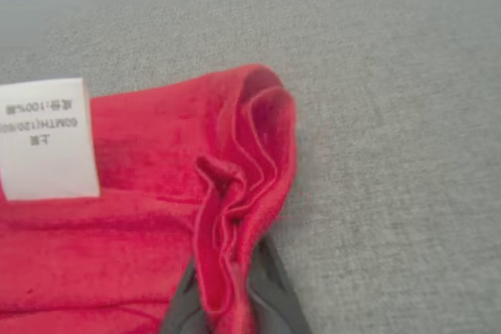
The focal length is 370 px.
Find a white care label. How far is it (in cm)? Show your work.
Position in the image: (45, 139)
Opposite edges: (37, 81), (50, 198)
Span in the image = √((50 − 37)² + (198 − 81)²) = 118 px
Physical span ≈ 3.2 cm
Distance from the camera = focal length × physical span ÷ span in the image = 370 × 3.2 ÷ 118 = 10.0 cm
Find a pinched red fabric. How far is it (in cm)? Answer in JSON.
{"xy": [229, 264], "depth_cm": 8.2}
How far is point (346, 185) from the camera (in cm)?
10.3
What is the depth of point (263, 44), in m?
0.156
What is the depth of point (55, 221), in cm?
10.4
